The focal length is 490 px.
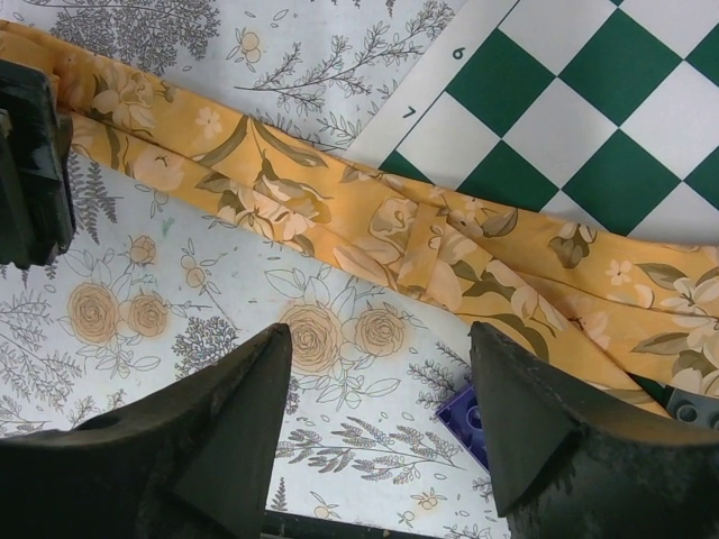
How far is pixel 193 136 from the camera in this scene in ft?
0.899

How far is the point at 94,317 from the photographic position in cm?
31.5

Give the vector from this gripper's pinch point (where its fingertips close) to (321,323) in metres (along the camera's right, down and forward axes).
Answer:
(-0.027, 0.010, 0.121)

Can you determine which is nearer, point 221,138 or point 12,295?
point 221,138

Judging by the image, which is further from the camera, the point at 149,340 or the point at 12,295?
the point at 12,295

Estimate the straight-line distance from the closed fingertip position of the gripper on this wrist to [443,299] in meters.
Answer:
0.095

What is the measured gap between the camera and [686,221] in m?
0.212

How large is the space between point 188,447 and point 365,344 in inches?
7.57

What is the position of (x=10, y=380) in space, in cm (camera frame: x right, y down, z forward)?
(-23.9, 7.6, 34.1)

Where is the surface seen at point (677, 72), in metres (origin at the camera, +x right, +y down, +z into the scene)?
(0.141, -0.087, 0.207)

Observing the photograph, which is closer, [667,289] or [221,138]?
[667,289]

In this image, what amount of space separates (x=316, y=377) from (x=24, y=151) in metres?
0.171

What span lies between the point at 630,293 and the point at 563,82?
4.00 inches

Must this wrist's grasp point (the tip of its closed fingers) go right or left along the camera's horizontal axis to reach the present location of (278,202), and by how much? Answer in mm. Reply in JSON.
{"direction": "left", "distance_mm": 50}

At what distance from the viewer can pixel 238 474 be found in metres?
0.098

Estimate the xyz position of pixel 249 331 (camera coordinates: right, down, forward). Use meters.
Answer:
(-0.063, 0.036, 0.284)

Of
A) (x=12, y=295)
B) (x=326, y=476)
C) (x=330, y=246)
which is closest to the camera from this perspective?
(x=330, y=246)

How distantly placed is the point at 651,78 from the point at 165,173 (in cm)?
25.4

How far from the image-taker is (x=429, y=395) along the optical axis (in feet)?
0.841

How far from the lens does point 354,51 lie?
25.0 cm

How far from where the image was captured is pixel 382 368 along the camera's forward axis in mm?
262

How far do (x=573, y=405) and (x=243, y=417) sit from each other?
64mm

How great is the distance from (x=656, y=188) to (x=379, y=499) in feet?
0.706

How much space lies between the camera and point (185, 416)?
0.081 meters

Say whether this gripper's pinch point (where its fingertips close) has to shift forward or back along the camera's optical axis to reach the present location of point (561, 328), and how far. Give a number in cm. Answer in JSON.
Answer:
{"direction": "forward", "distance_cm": 7.2}

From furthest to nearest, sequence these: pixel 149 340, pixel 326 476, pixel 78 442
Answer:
pixel 149 340 → pixel 326 476 → pixel 78 442

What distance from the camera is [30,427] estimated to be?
34.0cm
